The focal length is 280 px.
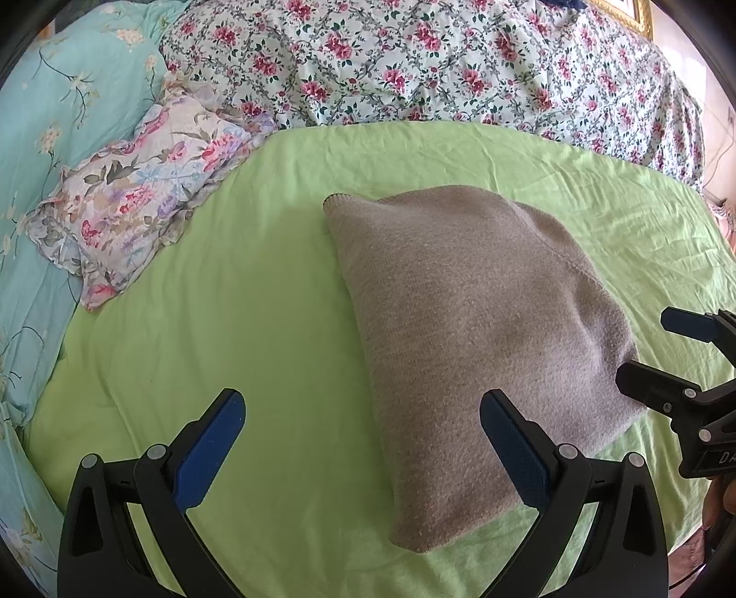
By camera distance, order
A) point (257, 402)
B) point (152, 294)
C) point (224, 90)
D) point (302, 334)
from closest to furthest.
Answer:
point (257, 402), point (302, 334), point (152, 294), point (224, 90)

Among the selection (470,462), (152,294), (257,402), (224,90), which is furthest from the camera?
(224,90)

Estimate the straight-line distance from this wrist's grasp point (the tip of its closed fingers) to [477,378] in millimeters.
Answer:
69

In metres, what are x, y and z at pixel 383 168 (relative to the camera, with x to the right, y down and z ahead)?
(0.031, -0.200, 0.367)

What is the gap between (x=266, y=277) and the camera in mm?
286

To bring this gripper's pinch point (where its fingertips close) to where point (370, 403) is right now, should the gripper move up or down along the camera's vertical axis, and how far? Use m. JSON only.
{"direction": "down", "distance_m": 0.035}

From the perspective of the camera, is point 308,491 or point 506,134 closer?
point 308,491

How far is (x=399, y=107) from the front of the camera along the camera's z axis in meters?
0.428

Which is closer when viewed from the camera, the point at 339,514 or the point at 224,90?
the point at 339,514

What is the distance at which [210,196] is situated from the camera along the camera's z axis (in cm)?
38.1

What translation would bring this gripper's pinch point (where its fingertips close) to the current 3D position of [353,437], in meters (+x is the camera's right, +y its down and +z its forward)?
(-0.006, 0.057, 0.060)

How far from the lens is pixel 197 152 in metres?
0.351

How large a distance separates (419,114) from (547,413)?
1.668 ft

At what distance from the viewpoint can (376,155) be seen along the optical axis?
38.3cm

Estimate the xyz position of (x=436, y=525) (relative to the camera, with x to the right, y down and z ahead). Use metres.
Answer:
(0.039, 0.114, 0.115)

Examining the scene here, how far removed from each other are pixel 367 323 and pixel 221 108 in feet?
1.743

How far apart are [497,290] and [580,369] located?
89 millimetres

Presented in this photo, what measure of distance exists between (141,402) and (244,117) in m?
0.511

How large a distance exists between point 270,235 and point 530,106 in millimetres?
527

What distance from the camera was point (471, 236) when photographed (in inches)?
8.48

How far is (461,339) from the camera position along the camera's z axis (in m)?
0.162

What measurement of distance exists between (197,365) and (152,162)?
1.101ft

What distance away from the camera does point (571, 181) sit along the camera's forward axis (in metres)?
0.348

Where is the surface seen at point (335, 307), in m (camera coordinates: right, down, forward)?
(-0.024, -0.002, 0.259)

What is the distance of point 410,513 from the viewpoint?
0.120 meters

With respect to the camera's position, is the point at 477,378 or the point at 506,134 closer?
the point at 477,378

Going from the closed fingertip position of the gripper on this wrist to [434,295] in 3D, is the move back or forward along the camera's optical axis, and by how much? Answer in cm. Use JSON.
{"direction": "forward", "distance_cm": 4.8}
